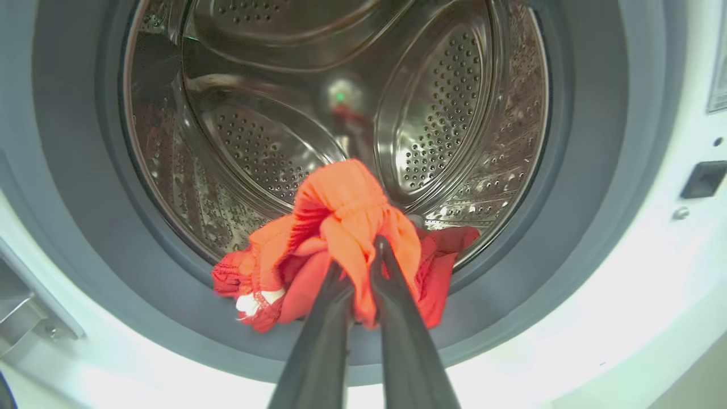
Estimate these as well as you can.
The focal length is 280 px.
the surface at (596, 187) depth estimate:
15.1 centimeters
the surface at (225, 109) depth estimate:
45.0 centimeters
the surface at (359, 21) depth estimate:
38.8 centimeters
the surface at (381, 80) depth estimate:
43.0 centimeters
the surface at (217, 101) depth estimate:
44.2 centimeters
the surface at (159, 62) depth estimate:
35.4 centimeters
